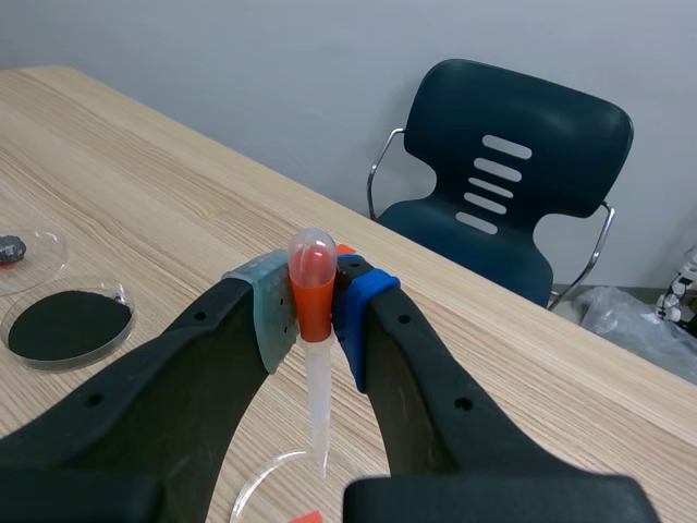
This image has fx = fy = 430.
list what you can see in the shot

gripper, pipette, petri dishes, dark powder, wooden table, chair, plastic bag

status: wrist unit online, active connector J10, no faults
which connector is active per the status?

The active connector is J10.

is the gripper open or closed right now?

It's closed on the object between its fingers.

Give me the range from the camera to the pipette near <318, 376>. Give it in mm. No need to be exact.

125

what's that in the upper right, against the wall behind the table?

It's a dark teal chair with metal armrests and slots in its back.

